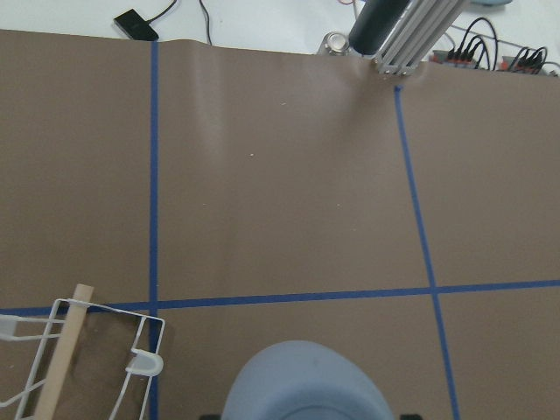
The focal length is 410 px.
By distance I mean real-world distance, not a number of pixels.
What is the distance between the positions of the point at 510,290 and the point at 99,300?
574mm

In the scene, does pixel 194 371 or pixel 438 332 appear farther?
pixel 438 332

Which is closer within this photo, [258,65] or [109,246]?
[109,246]

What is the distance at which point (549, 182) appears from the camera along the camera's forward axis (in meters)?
0.667

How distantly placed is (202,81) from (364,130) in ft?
0.841

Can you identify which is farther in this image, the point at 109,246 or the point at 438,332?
the point at 438,332

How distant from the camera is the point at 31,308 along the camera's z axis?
48.6 cm

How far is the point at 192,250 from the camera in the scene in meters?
0.537

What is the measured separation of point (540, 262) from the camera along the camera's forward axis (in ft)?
2.042

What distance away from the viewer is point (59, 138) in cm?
54.5

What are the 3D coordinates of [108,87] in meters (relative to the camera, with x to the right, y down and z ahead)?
(-0.242, -0.176, 0.575)

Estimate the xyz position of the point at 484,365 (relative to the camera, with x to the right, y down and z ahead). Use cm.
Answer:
(28.4, 21.4, 56.4)

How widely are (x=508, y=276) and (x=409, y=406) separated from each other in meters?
0.246

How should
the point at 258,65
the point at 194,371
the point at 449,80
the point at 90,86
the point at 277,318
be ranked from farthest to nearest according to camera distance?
the point at 449,80, the point at 258,65, the point at 90,86, the point at 277,318, the point at 194,371

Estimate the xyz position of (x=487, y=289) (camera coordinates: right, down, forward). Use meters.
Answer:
(0.305, 0.114, 0.596)

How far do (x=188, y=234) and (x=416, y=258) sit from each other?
326mm

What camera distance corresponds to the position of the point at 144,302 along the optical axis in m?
0.510

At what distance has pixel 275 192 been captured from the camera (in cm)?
57.7

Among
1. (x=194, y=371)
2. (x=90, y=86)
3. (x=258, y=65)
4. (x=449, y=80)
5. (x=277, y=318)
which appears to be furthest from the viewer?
(x=449, y=80)

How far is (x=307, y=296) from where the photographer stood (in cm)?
54.7

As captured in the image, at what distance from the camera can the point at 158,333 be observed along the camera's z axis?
502 millimetres

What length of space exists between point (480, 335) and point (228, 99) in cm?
49.8

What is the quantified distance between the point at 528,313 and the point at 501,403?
0.136m
